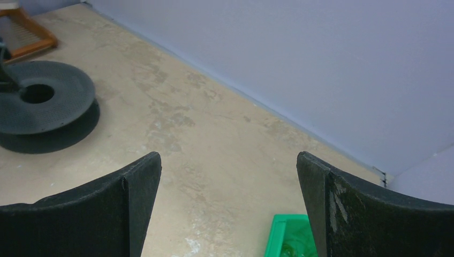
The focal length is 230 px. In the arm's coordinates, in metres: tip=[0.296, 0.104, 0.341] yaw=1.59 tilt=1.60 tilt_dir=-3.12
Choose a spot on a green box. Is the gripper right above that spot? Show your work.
Green box: at (290, 240)
Where the gripper would land: below the picture
Error right in the picture ≈ 0.206 m
Error up in the picture ≈ 0.050 m
Picture right, in the arm's axes = (cos(yaw), sin(yaw)) = (cos(1.59), sin(1.59)) = (-0.019, 1.000)
Picture up, in the arm's axes = (-sin(yaw), cos(yaw)) = (-1.000, -0.019)
Move = error right · picture right + error up · picture up = 0.206 · (-0.019, 1.000) + 0.050 · (-1.000, -0.019) = (-0.054, 0.205) m
Target = tip + move = (0.296, 0.104) + (-0.054, 0.205) = (0.242, 0.309) m
Distance to move = √((-0.054)² + 0.205²) = 0.212 m
Lined up (within 0.02 m)? 0.212 ≥ 0.02, so no
